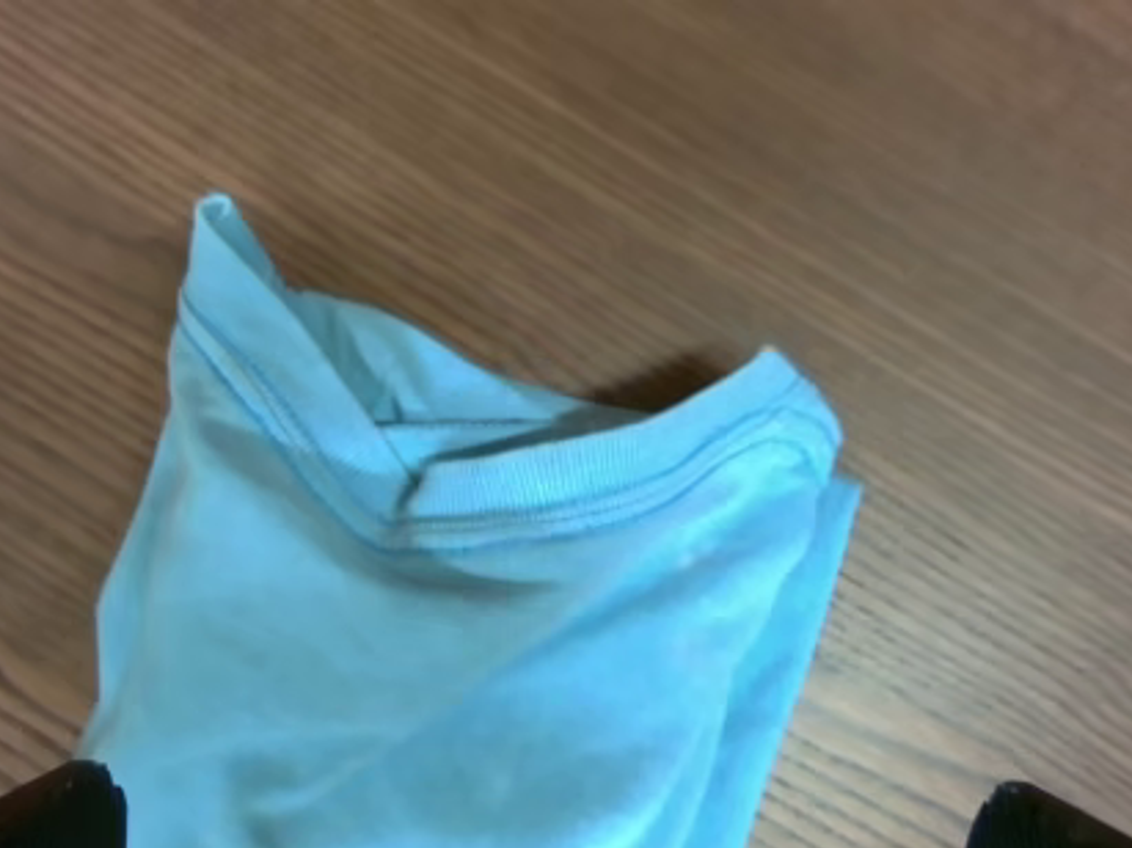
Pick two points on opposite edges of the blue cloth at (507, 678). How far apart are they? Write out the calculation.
Actual size ≈ 18.2 cm
Edge pixels: (109, 580), (777, 745)
Size in the image = √((777 − 109)² + (745 − 580)²) = 688 px
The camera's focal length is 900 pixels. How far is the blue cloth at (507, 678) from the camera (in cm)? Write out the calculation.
Depth = focal length × actual size ÷ size in the image = 900 × 18.2 ÷ 688 = 23.8 cm
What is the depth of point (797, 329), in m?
0.27
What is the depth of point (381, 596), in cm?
21.4
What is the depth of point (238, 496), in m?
0.22
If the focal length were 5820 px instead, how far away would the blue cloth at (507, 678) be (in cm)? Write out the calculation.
Depth = focal length × actual size ÷ size in the image = 5820 × 18.2 ÷ 688 = 154.0 cm
